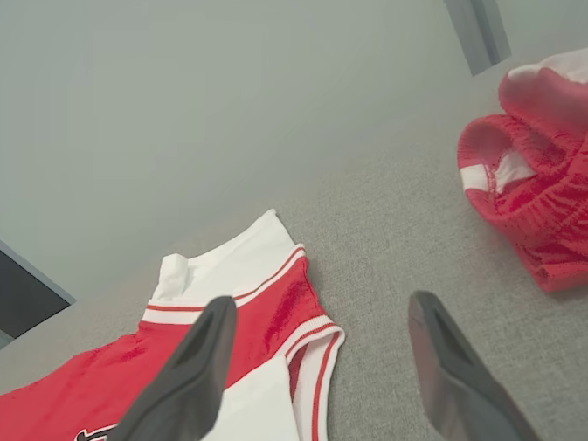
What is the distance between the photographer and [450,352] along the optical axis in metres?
0.085

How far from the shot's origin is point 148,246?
84.8cm

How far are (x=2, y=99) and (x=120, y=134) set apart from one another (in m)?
0.177

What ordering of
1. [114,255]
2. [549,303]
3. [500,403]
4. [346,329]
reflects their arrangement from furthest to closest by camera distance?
[114,255] > [346,329] > [549,303] > [500,403]

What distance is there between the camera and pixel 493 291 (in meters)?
0.198

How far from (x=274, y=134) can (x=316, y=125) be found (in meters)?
0.072

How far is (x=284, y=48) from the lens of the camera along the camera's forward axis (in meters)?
0.654

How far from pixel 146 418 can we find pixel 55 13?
2.331ft

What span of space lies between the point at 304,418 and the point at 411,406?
5.1 centimetres

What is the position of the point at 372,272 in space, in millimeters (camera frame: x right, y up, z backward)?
(48, -32, -256)

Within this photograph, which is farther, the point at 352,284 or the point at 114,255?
the point at 114,255

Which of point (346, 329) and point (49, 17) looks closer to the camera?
point (346, 329)

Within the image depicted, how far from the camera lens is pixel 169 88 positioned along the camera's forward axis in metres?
0.686

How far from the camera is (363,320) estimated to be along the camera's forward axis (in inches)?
9.12

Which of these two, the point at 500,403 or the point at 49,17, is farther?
the point at 49,17

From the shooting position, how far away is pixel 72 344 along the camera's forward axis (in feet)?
1.531

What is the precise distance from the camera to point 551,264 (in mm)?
172

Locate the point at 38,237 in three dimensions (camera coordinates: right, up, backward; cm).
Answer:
(-48.1, -3.2, -83.0)

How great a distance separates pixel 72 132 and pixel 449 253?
68.1 centimetres

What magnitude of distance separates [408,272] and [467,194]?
0.054 meters

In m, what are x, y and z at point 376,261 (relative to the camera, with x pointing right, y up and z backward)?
(0.051, -0.026, -0.262)

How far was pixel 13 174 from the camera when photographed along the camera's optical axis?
0.754 m

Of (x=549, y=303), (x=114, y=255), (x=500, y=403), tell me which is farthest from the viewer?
(x=114, y=255)
